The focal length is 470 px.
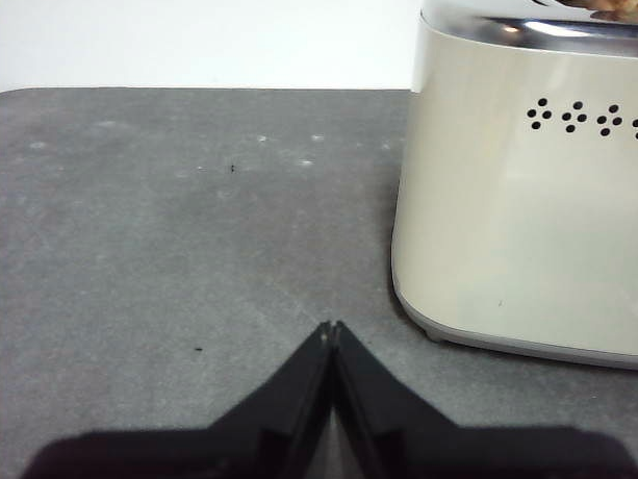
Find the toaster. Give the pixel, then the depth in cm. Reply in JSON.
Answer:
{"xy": [533, 188], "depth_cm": 20.4}

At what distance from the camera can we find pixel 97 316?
11.88 inches

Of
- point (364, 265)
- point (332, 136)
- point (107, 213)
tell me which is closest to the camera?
point (364, 265)

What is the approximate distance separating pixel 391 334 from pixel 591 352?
108mm

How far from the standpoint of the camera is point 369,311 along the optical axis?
0.31 metres

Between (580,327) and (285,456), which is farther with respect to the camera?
(580,327)

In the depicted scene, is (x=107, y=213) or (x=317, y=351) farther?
(x=107, y=213)

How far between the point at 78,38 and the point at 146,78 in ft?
0.33

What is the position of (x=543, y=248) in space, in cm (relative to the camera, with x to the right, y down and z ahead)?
(10.5, 0.4, 21.9)

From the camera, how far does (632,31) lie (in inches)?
6.51

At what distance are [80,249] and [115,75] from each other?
1.438ft

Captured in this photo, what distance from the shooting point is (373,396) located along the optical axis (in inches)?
3.47

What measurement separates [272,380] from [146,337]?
214 millimetres

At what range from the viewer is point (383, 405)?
85 millimetres

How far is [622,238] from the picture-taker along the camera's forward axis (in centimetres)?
20.8

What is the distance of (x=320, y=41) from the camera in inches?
27.15

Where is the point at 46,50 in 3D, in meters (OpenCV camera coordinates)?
(-0.385, -0.268, 0.682)

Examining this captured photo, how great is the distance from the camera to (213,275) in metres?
0.34
